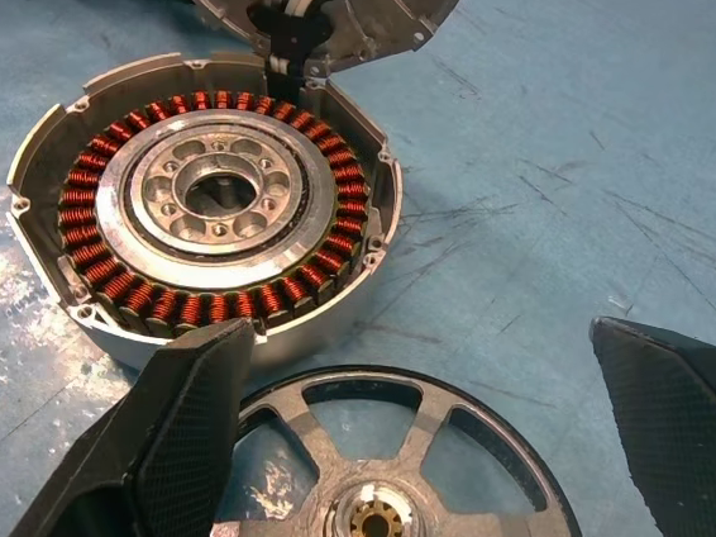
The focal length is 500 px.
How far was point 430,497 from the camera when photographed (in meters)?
0.10

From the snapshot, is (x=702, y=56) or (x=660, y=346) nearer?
(x=660, y=346)

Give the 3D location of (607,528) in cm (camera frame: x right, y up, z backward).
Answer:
(6.3, -6.5, -12.3)

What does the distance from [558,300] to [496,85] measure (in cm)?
10.2

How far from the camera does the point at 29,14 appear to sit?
0.650 feet

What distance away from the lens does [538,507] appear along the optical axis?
0.11 meters

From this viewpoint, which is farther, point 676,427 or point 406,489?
point 406,489

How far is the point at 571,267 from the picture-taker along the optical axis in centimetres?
16.6

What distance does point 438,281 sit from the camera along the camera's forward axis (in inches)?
6.09

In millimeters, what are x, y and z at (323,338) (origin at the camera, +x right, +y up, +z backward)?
(-9, -18, -124)

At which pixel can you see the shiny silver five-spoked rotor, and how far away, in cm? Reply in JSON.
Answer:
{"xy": [391, 492], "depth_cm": 9.6}

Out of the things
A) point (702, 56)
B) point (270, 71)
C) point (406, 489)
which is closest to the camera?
point (406, 489)

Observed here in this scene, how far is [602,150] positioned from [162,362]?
0.620 ft

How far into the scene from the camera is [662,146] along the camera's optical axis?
20.6cm

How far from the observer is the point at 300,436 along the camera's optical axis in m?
0.11

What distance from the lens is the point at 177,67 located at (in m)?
0.14

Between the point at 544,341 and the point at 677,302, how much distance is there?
55 mm

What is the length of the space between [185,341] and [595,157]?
0.578 feet
